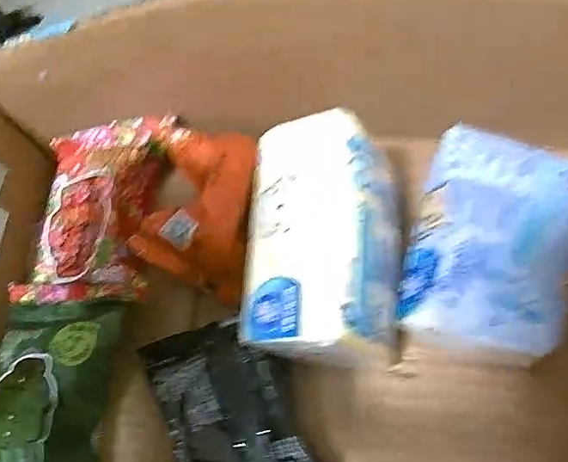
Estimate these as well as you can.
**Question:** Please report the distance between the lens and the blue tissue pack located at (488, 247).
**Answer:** Maybe 20.3 centimeters.

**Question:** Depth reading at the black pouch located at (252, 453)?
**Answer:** Close to 21.0 centimeters.

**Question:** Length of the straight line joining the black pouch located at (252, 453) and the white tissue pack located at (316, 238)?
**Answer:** Straight line: 9.5 centimeters.

